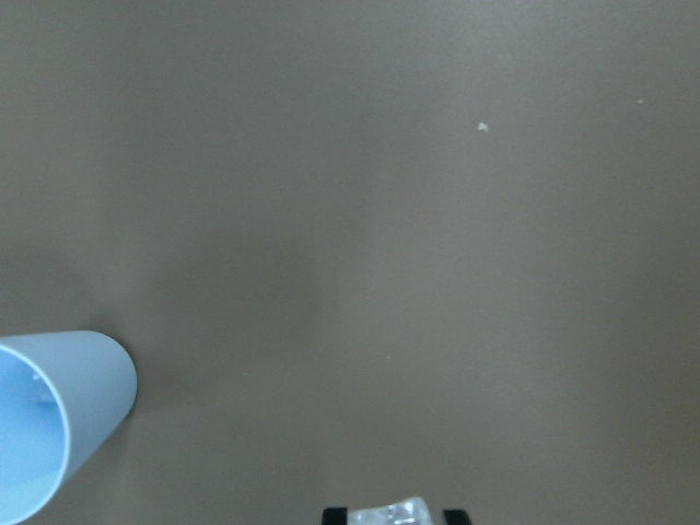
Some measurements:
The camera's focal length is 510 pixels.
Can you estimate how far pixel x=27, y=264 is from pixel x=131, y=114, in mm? roughly 103 mm
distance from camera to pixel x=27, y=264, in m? roughly 0.284 m
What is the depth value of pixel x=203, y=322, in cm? roughly 28.1 cm
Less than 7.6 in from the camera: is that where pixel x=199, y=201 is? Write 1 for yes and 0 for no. 0
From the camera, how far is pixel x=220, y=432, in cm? roughly 28.3 cm
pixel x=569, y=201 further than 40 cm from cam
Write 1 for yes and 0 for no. 0
